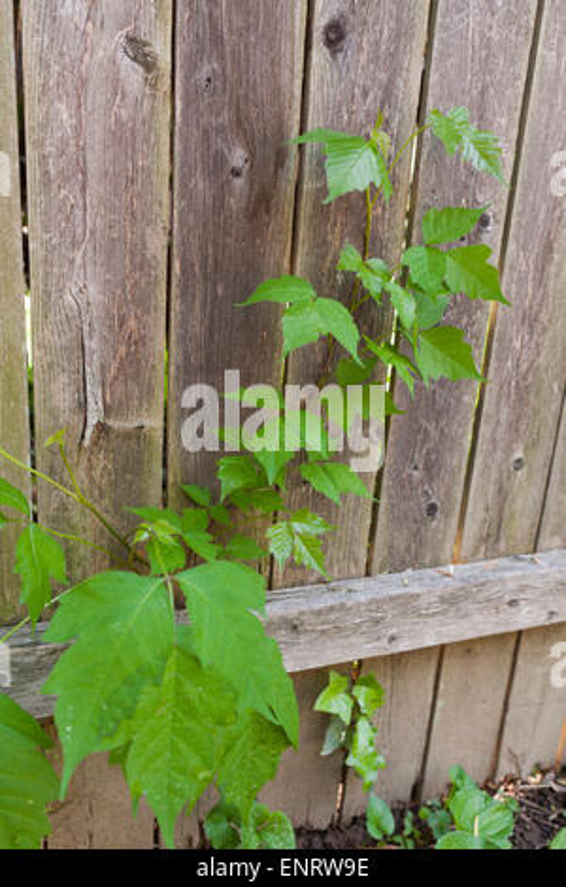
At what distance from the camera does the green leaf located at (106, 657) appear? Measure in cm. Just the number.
71.6
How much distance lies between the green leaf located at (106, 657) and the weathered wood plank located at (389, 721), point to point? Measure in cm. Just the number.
72.0
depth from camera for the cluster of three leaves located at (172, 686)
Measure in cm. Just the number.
72.5
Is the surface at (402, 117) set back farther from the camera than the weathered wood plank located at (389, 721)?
no
